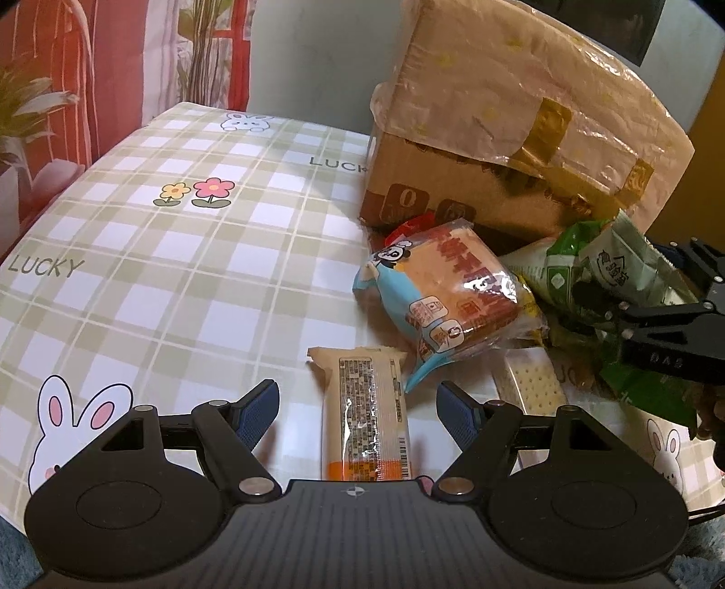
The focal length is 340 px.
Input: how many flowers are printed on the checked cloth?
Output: two flowers
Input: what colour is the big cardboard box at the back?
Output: brown
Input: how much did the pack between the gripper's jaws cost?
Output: can't tell from the photo
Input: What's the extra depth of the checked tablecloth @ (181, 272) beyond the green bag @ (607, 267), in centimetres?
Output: 5.4
